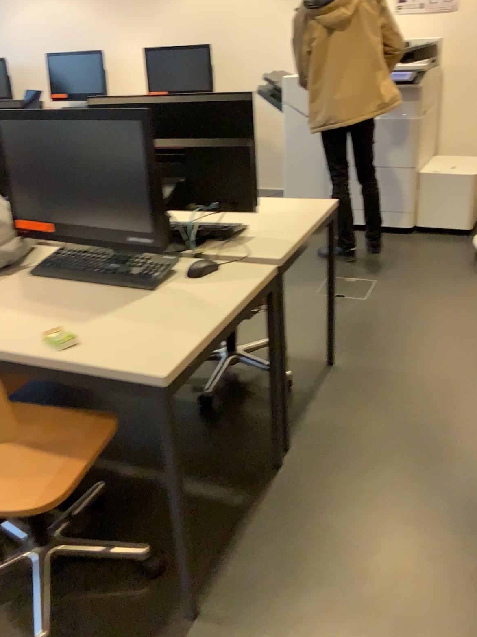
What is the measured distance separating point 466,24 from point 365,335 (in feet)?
8.81

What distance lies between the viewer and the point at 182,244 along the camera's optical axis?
7.01ft

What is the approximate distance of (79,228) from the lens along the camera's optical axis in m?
1.99

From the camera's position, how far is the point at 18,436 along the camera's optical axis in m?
1.61

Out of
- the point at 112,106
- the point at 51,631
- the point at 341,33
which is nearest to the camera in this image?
the point at 51,631

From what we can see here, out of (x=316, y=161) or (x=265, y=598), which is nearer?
(x=265, y=598)

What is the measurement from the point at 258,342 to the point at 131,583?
4.84 ft

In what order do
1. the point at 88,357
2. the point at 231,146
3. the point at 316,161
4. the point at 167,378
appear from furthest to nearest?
the point at 316,161 > the point at 231,146 > the point at 88,357 > the point at 167,378

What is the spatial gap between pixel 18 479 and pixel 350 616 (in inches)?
35.8

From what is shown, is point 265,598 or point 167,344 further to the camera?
point 265,598

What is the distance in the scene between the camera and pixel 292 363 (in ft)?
9.43

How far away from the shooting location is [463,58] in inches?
179

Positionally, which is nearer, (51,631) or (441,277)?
(51,631)

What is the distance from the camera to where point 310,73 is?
3.59 metres

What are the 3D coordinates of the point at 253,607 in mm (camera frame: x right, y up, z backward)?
(38, -758, -1703)

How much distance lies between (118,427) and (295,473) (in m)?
0.72

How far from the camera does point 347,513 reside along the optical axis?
201 cm

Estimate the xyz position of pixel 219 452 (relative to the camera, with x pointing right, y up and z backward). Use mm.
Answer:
(-69, -478, -2323)

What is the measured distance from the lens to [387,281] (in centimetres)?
369

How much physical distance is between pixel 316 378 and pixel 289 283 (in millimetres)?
1113

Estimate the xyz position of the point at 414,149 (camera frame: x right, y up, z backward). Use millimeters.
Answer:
(1145, 1097, -4241)

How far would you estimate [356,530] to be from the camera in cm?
193

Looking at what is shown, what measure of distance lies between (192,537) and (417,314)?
182 centimetres
